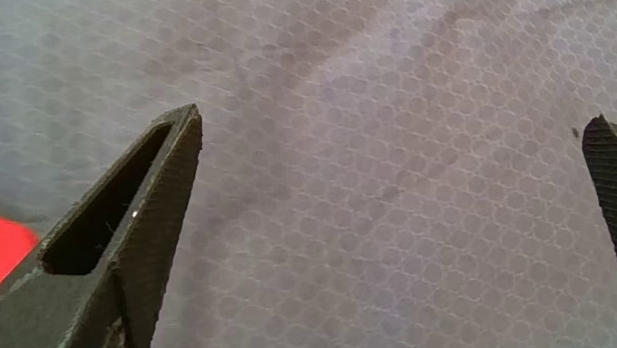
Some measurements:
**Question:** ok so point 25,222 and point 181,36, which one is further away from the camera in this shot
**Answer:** Point 181,36.

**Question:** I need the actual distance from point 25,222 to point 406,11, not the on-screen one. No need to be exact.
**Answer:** Approx. 15 cm.

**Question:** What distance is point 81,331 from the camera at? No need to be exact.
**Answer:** Approx. 7 cm.

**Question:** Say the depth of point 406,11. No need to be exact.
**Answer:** Approx. 21 cm.

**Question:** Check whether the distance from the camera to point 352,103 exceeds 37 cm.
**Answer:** No.

